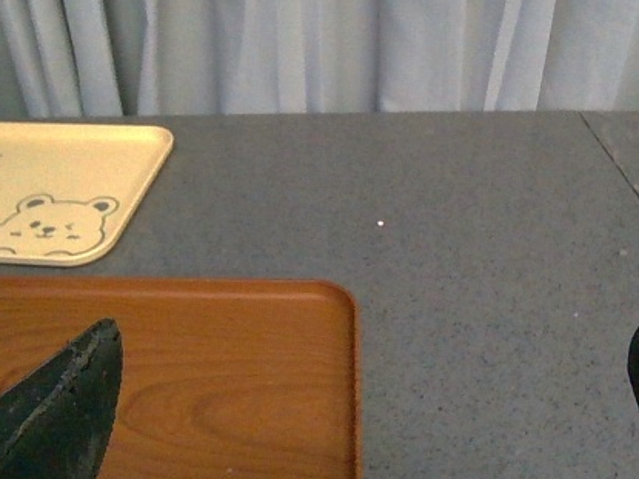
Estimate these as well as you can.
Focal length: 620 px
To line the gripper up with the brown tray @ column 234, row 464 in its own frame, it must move 228 mm down.
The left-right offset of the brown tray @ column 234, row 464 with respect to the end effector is 59 mm to the left.
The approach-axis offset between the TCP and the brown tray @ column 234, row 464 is 146 mm.
